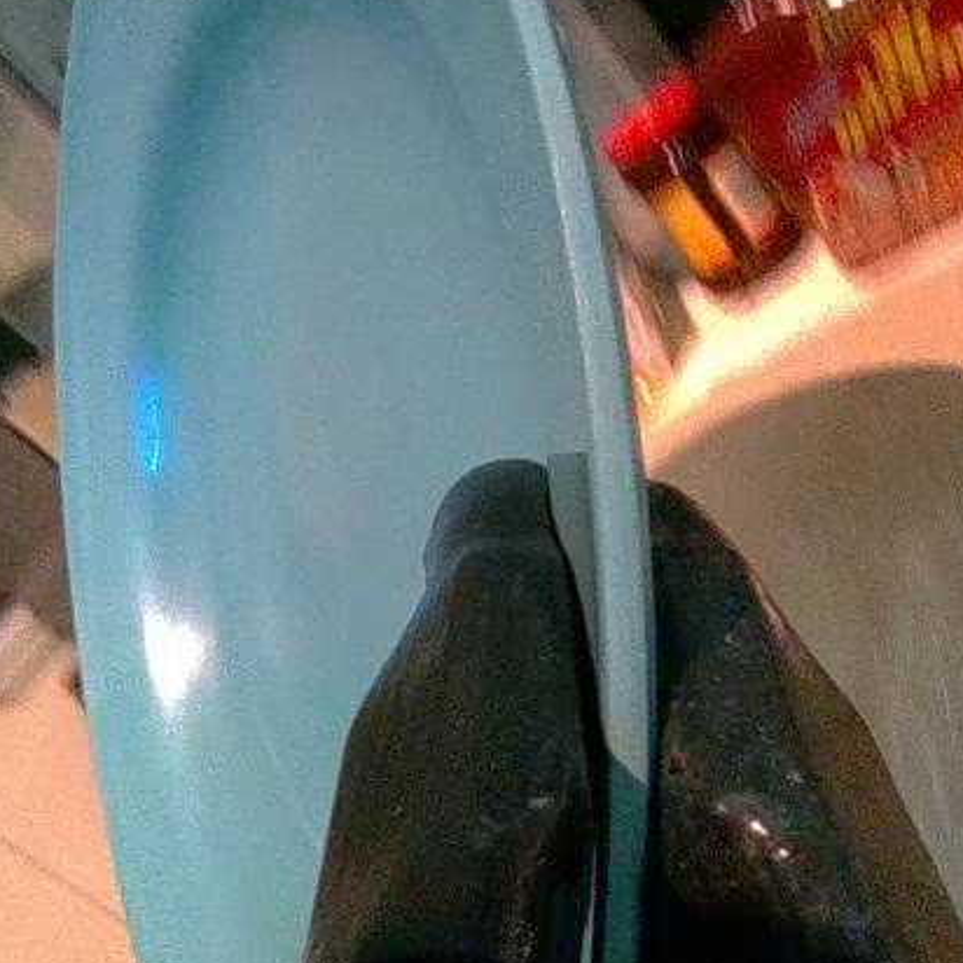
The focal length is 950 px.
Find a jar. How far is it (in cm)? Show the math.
Pixel: (669, 148)
Edges: (641, 105), (765, 272)
Apparent span = √((765 - 641)² + (272 - 105)²) = 208 px
Physical span ≈ 10.2 cm
Depth = focal length · physical span / apparent span = 950 · 10.2 / 208 = 46.6 cm
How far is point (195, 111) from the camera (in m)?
0.17
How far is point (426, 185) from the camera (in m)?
0.12
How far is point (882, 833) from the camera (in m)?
0.06
